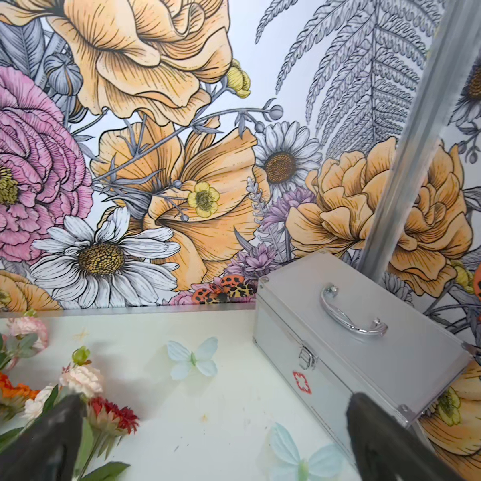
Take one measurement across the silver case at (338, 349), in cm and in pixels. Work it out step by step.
Physical size ≈ 21.1 cm
Opposite edges: (292, 388), (399, 299)
Apparent size = √((399 − 292)² + (388 − 299)²) = 139 px
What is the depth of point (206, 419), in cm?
43.9
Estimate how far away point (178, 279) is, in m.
0.621
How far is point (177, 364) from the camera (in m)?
0.514
